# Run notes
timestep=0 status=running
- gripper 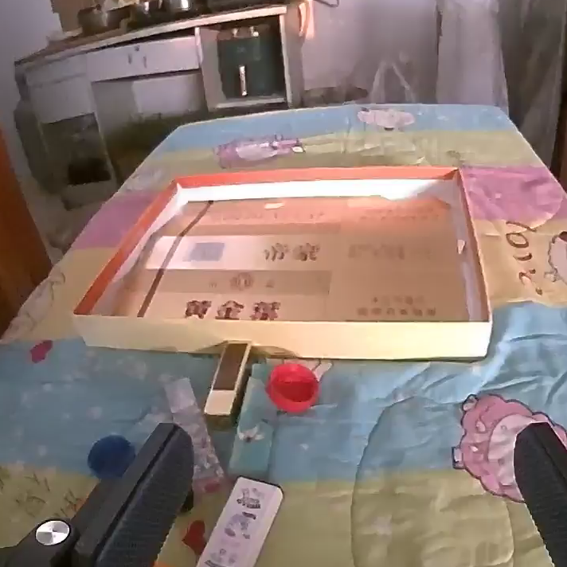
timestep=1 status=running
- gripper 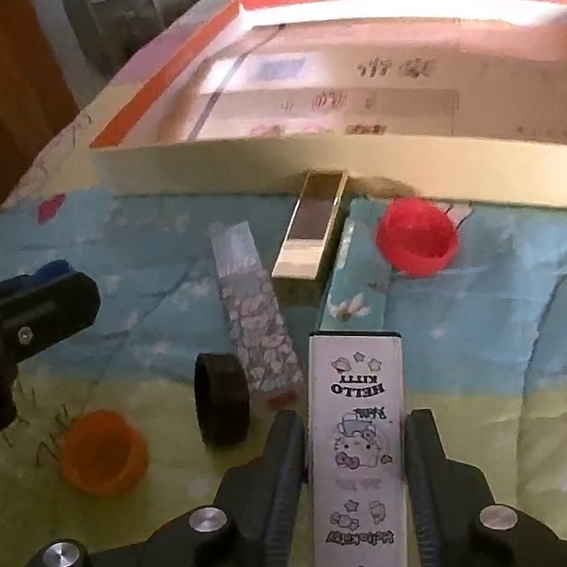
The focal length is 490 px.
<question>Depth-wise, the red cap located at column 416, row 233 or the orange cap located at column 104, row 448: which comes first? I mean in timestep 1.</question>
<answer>The orange cap sits closer.</answer>
